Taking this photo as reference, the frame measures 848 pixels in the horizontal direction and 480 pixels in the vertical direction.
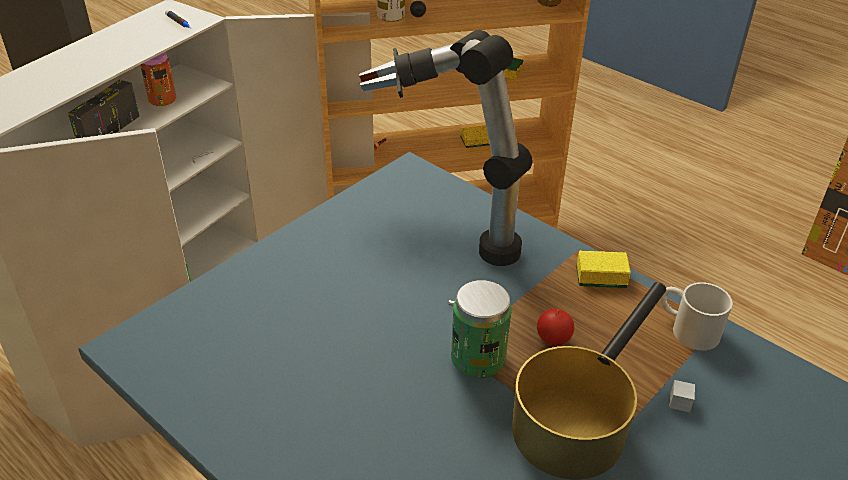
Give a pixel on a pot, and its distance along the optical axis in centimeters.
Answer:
[578, 403], 128.3 centimeters

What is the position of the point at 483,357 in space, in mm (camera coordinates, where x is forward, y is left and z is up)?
(1288, -91, -180)

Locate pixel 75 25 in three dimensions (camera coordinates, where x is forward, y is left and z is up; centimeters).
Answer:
(270.7, 112.5, 69.2)

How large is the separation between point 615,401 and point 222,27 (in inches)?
55.06

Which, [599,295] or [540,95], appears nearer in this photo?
[599,295]

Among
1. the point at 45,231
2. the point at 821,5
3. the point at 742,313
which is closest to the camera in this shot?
the point at 45,231

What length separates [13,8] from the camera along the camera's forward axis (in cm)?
293.5

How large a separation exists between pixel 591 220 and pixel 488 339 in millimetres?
1781

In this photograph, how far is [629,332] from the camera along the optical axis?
4.141 ft

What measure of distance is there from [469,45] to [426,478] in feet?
2.35

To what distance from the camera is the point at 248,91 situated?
7.296ft

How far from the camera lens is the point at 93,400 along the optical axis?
6.895 ft

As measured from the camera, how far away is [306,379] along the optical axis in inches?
51.90

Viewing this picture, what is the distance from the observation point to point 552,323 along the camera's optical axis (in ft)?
4.42

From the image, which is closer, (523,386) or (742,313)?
(523,386)

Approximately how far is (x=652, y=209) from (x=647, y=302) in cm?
179.8

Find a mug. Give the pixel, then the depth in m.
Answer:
(697, 323), 1.343 m

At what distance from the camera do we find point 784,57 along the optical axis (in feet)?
12.88

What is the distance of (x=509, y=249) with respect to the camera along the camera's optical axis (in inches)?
59.57
